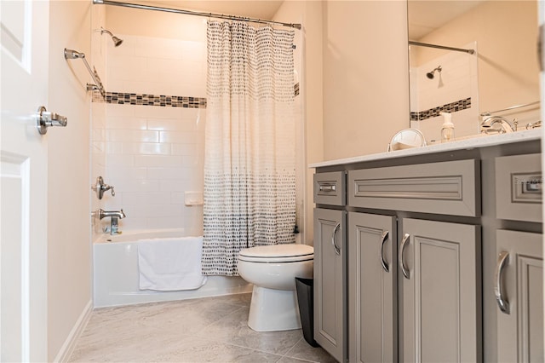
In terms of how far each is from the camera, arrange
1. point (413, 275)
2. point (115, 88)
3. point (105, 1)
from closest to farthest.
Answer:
point (413, 275)
point (105, 1)
point (115, 88)

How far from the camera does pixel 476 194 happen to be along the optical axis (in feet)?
2.85

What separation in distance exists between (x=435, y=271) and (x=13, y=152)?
1009mm

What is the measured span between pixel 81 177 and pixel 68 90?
1.81ft

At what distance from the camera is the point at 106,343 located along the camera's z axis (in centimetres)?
187

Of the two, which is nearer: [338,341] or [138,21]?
[338,341]

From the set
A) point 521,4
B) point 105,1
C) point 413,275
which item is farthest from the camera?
point 105,1

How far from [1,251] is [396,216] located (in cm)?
102

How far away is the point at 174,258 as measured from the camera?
2584 millimetres

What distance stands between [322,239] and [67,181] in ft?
4.22

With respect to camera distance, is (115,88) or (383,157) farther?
(115,88)

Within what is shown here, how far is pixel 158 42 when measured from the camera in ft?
11.0

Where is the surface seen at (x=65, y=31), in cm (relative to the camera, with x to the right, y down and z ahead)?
(-101, -73, 175)

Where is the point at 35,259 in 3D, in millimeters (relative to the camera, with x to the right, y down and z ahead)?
(-509, 167, 770)

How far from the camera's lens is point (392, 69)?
6.59ft

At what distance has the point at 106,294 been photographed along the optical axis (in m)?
2.47

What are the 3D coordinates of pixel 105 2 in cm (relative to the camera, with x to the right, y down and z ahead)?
(-113, -120, 241)

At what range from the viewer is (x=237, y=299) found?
8.57 ft

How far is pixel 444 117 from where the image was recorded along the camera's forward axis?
65.7 inches

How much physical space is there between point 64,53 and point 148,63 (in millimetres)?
1673

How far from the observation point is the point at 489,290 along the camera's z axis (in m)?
0.84

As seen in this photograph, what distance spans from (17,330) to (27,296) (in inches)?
2.7
